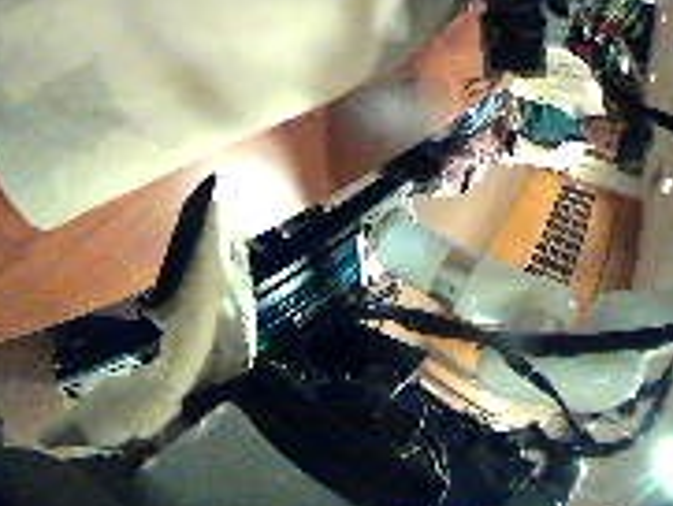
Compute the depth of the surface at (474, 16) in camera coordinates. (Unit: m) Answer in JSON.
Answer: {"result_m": 0.273}
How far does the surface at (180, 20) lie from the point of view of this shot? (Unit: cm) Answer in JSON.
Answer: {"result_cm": 8.6}
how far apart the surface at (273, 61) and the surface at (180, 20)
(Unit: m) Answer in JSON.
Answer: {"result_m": 0.054}
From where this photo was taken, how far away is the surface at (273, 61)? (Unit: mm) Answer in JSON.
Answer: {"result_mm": 123}
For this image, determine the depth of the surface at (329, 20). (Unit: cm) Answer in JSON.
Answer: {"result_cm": 12.5}
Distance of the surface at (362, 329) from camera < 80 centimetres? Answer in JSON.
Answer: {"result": true}
